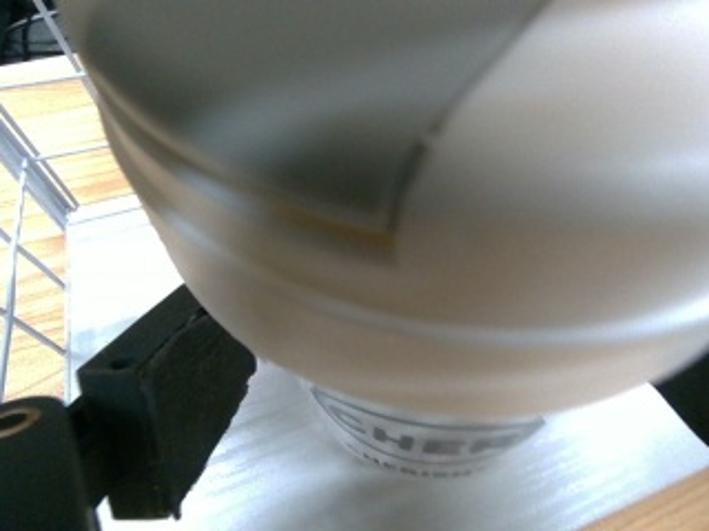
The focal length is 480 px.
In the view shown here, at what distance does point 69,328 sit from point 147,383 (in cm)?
11.0

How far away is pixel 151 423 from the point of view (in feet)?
0.220

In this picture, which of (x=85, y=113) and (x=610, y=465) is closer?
(x=610, y=465)

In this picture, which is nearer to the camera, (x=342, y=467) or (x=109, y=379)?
(x=109, y=379)

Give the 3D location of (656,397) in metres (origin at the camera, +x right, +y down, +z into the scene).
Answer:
(0.087, 0.038, 0.129)

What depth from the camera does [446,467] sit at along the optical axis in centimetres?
11.9

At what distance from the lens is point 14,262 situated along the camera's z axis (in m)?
0.144

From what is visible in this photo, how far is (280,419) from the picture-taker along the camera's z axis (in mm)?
134

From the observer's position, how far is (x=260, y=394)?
13.8 centimetres

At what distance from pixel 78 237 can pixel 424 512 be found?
14.4 centimetres

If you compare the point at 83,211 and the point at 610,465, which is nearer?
the point at 610,465

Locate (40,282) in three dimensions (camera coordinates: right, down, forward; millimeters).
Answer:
(-112, 6, 183)

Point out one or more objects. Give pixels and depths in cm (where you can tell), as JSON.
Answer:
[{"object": "white shelf", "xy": [253, 465], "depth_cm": 12.8}, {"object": "white cup", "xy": [464, 222]}]

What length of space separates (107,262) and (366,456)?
108 mm

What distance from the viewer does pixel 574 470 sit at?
12.1cm

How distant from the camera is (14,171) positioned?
16.2 cm

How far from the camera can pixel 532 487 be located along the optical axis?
0.119 meters

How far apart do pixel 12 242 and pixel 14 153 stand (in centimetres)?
3.7
